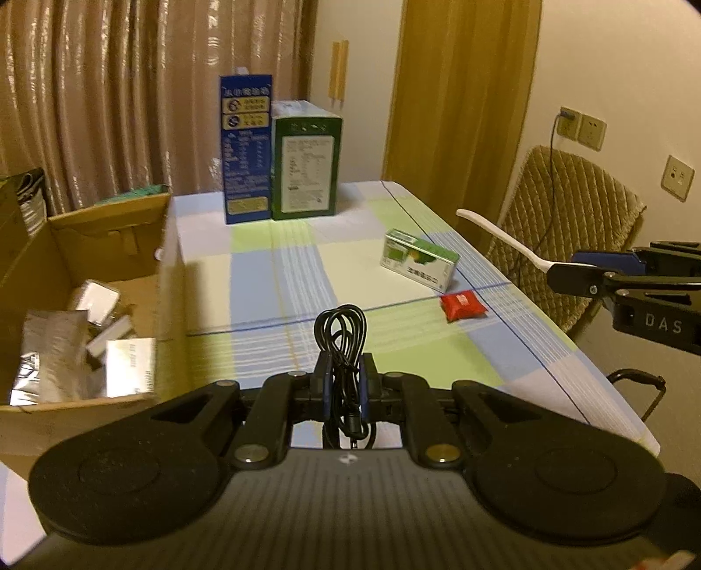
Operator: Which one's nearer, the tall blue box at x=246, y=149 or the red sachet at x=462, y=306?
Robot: the red sachet
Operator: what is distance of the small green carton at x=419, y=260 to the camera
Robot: 48.2 centimeters
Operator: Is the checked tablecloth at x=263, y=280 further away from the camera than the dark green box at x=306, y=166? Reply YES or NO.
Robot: NO
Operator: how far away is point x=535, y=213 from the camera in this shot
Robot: 86.6 centimeters
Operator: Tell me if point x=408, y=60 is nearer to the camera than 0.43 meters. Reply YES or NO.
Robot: NO
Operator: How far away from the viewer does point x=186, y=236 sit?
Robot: 55.0 centimeters
